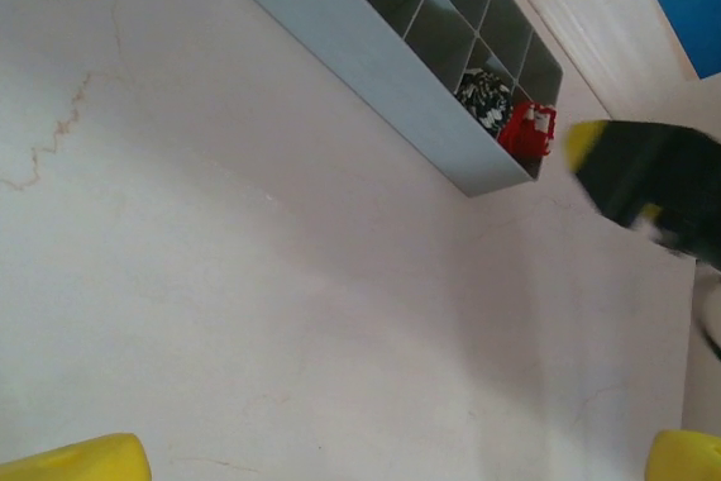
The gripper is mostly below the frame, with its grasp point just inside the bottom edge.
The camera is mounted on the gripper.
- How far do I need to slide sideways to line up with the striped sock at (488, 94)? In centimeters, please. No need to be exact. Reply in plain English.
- Compared with the fingertips, the striped sock at (488, 94) sits off to the side by 9 centimeters right.
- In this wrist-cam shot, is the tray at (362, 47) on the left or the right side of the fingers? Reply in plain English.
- With the gripper as reference, the tray at (362, 47) sits to the left.
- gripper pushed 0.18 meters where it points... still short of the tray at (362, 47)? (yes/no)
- yes
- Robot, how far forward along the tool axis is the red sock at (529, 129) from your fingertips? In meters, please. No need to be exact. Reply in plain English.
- The approach depth from the fingertips to the red sock at (529, 129) is about 0.40 meters.
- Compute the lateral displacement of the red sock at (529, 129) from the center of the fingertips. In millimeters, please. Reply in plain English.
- Measured left/right from the fingertips, the red sock at (529, 129) sits 126 millimeters right.
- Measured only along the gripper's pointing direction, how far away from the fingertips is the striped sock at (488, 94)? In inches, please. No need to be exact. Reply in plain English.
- Only counting the approach direction, the striped sock at (488, 94) is forward of the fingertip plane by 16 inches.
